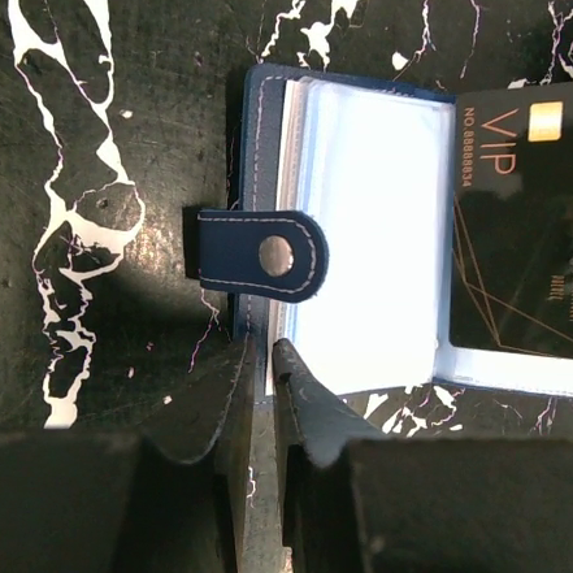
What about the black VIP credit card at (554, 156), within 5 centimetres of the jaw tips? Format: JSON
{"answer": false}
